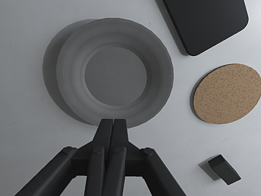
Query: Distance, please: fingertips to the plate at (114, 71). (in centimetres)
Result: 12 cm away.
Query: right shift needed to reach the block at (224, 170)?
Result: yes
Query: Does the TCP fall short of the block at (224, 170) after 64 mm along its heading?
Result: yes
